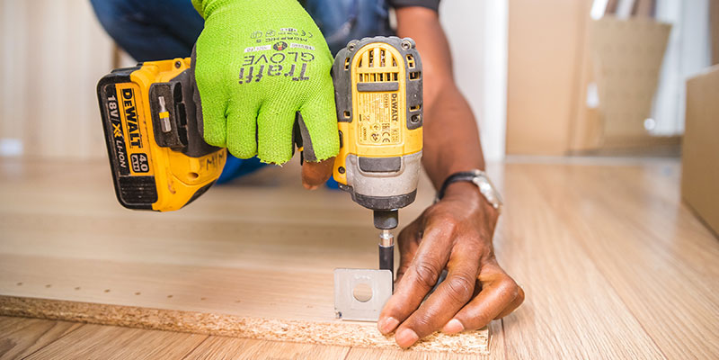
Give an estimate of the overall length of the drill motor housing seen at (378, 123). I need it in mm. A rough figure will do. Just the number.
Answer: 126
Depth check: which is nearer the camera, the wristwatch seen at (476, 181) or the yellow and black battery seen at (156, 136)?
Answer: yellow and black battery
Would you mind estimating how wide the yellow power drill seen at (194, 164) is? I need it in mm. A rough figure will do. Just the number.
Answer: 153
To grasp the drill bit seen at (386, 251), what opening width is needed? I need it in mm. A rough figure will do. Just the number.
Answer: 11
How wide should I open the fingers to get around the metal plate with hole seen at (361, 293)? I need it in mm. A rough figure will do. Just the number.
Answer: 40
